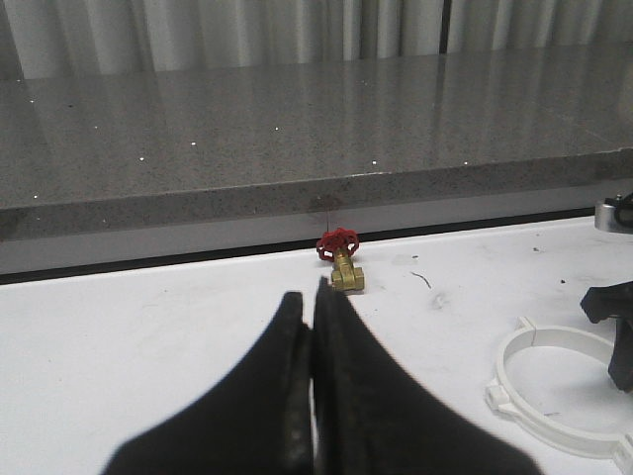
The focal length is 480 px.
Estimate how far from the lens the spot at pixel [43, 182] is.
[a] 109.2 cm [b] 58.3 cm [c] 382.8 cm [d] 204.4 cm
b
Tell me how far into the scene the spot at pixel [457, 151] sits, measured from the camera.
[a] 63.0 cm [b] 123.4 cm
a
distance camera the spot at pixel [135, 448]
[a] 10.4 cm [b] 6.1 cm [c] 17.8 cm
b
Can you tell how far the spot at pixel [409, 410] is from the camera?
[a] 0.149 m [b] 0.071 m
b
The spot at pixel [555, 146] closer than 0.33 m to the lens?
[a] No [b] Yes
a
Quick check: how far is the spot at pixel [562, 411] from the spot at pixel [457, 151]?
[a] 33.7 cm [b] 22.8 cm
a
